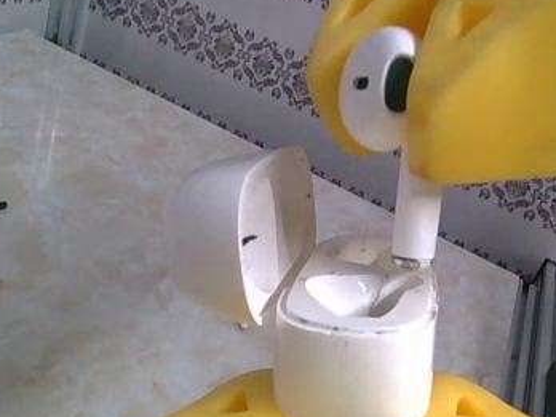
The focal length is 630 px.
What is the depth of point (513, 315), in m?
0.65
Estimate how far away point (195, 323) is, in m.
0.47
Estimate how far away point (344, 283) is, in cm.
8.3
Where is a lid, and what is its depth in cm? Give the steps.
Location: (238, 219)
Edges: (238, 157), (238, 321)
Span in pixels = 321 − 157 = 164 px
True span ≈ 2.1 cm
Distance from the camera = focal length × true span / span in pixels = 630 × 2.1 / 164 = 8.1 cm
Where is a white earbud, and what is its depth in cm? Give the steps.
Location: (381, 61)
Edges: (366, 148), (384, 28)
Span in pixels = √((384 − 366)² + (148 − 28)²) = 121 px
True span ≈ 1.6 cm
Distance from the camera = focal length × true span / span in pixels = 630 × 1.6 / 121 = 8.3 cm
